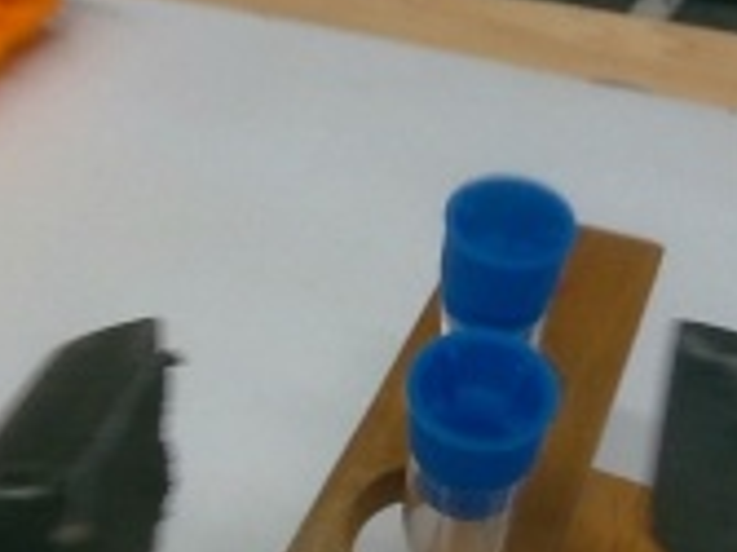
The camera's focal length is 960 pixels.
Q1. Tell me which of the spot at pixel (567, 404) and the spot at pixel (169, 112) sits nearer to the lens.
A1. spot at pixel (567, 404)

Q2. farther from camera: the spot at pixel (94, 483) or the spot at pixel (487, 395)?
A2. spot at pixel (487, 395)

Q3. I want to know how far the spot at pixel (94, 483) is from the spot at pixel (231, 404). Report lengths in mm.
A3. 194

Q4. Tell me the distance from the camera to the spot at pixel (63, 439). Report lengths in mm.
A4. 73

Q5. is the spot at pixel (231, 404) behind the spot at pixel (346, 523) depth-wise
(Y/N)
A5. Y.

